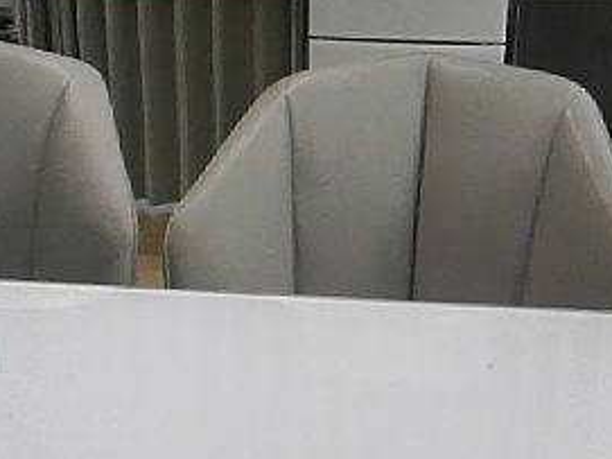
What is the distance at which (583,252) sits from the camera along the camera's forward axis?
1.051 metres

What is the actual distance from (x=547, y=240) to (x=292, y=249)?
0.262 m

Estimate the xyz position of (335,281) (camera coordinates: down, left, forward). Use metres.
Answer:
(0.055, -0.031, 1.172)

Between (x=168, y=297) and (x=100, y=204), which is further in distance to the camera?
(x=100, y=204)

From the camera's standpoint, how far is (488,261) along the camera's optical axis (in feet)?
3.729

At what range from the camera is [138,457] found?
2.012 ft

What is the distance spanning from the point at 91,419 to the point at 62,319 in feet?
0.629

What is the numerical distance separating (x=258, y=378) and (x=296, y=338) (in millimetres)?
84

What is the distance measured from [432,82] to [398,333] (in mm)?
443

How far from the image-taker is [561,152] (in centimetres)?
109.7

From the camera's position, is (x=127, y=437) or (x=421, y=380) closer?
(x=127, y=437)

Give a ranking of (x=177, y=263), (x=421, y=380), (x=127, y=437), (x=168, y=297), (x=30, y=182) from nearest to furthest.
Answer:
(x=127, y=437) → (x=421, y=380) → (x=168, y=297) → (x=177, y=263) → (x=30, y=182)

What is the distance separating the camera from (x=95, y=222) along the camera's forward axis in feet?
3.649

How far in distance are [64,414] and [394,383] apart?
21.2 cm

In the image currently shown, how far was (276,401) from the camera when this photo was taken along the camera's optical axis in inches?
27.27

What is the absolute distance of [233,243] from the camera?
1.130 meters

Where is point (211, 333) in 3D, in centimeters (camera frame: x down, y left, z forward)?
(7.7, 7.0, 81.6)

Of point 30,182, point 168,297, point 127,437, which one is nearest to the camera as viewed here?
point 127,437

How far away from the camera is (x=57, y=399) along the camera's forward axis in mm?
693

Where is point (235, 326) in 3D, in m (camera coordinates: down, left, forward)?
(0.073, 0.052, 0.828)

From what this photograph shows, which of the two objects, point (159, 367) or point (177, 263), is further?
point (177, 263)

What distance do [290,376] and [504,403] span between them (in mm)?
143

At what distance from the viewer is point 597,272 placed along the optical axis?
3.402 feet
